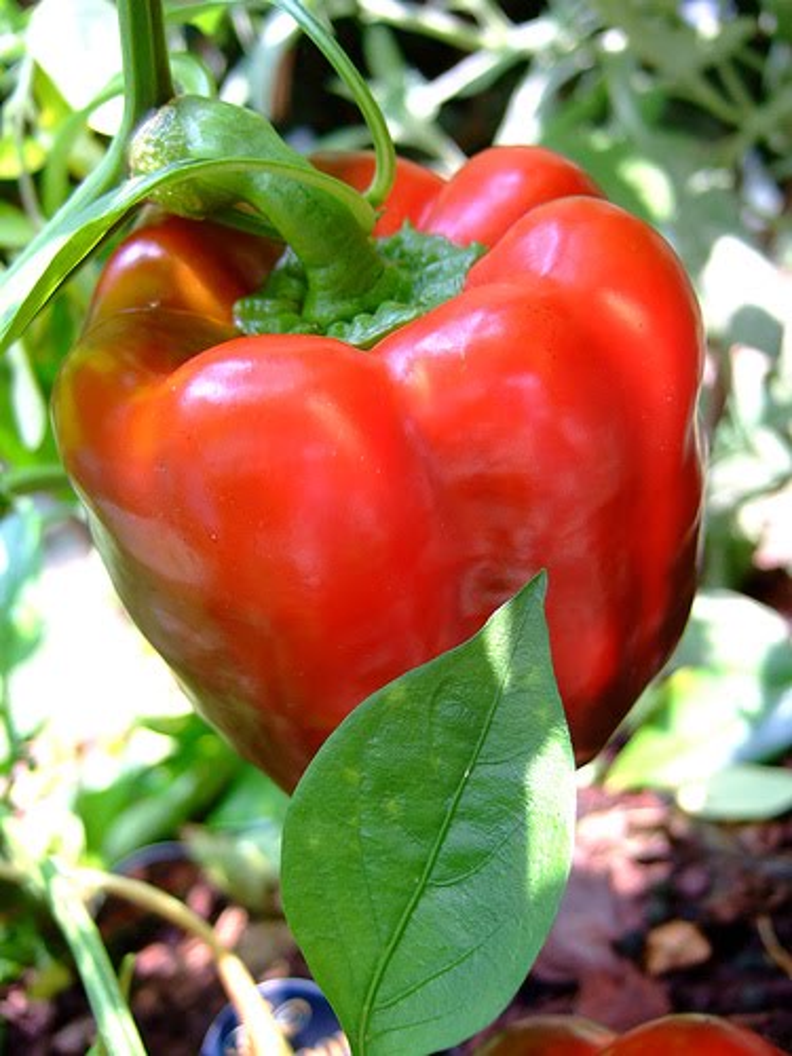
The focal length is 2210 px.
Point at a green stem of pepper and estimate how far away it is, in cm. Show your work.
Position in the image: (273, 199)
Endpoints: (159, 110), (389, 294)
Apparent size = sqrt((389 - 159)^2 + (294 - 110)^2) = 295 px
Physical size ≈ 4.0 cm
Distance = focal length * physical size / apparent size = 2210 * 4.0 / 295 = 30.0 cm
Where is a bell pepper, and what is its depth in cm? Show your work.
Position in the image: (396, 448)
Endpoints: (79, 493), (693, 398)
Apparent size = sqrt((693 - 79)^2 + (493 - 398)^2) = 621 px
Physical size ≈ 8.2 cm
Distance = focal length * physical size / apparent size = 2210 * 8.2 / 621 = 29.2 cm
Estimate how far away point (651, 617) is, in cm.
31.3
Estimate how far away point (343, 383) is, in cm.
28.2
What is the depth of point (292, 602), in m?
0.28
